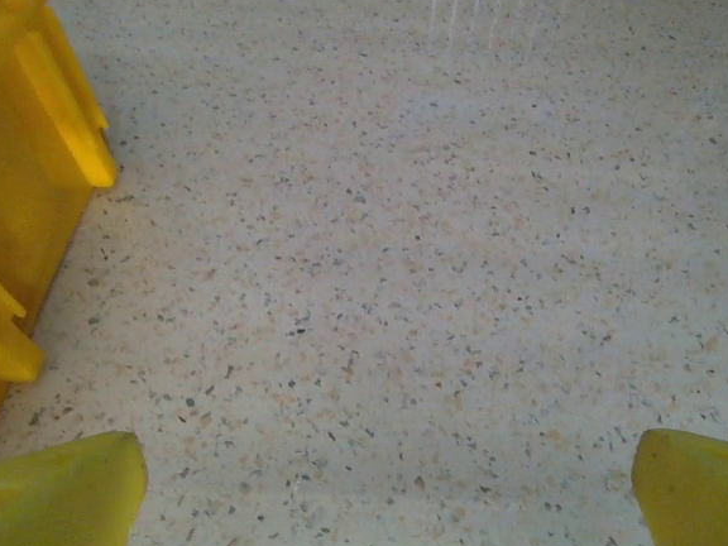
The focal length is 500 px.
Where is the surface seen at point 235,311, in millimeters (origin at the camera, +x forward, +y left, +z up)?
(183, 47, -14)

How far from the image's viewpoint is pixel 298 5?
1.053ft

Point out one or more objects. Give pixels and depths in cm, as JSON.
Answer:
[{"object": "yellow-orange container", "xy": [24, 156], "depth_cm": 16.6}]

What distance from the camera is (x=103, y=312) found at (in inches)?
7.16

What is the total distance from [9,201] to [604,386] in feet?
0.68

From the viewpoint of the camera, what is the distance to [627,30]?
1.031 feet

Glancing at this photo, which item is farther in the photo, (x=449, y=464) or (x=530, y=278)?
(x=530, y=278)

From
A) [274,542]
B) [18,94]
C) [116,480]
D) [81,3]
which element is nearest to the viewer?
[116,480]

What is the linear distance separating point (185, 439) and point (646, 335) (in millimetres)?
165

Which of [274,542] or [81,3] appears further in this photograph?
[81,3]

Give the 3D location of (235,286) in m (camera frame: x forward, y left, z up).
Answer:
(0.190, 0.049, -0.005)

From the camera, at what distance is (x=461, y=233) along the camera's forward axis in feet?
0.68

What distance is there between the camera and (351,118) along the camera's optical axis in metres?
0.25

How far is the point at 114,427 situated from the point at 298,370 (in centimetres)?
6.0

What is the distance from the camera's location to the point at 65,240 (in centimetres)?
19.4

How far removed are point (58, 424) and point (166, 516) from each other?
0.05 metres

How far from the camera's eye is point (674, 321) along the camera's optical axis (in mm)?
184

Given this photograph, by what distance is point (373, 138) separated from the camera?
243 millimetres
